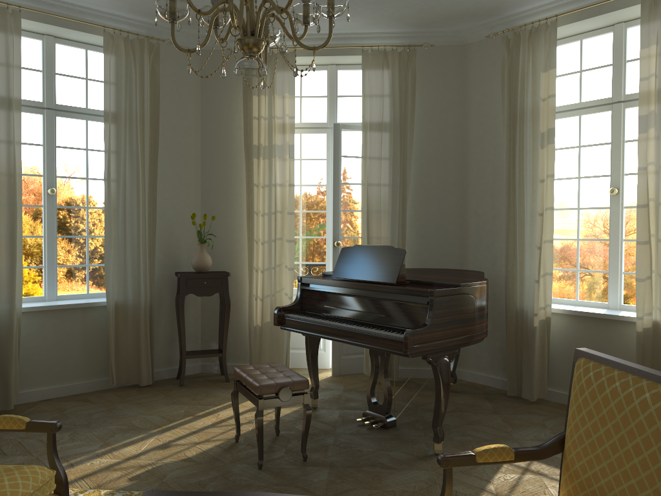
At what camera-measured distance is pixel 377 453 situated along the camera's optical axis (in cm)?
399

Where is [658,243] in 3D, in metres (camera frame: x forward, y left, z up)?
(4.44, -2.54, 0.04)

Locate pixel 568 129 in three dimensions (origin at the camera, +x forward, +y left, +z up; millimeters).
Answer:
(5442, -2261, 1126)

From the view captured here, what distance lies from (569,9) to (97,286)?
5.19 metres

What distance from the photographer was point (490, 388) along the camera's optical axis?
5671mm

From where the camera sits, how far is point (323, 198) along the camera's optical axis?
253 inches

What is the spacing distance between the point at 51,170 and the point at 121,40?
4.60 ft

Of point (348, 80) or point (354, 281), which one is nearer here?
point (354, 281)

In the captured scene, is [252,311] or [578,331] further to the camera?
[252,311]

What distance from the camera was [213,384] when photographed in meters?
5.76

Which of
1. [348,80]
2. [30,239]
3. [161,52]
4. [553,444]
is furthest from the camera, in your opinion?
[348,80]

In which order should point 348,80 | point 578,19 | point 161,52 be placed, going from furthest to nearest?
1. point 348,80
2. point 161,52
3. point 578,19

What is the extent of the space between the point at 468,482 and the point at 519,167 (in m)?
2.94

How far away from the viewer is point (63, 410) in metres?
4.90

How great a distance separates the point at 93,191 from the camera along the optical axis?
577 cm

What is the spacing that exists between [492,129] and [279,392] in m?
3.51

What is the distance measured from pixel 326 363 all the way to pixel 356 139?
2508 mm

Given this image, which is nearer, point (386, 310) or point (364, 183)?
point (386, 310)

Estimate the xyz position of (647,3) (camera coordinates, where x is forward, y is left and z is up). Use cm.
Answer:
(444, -246, 190)

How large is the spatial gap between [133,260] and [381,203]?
252cm

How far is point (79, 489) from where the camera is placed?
338cm

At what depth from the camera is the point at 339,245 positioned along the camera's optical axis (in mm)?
6026

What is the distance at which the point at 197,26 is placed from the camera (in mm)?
5752
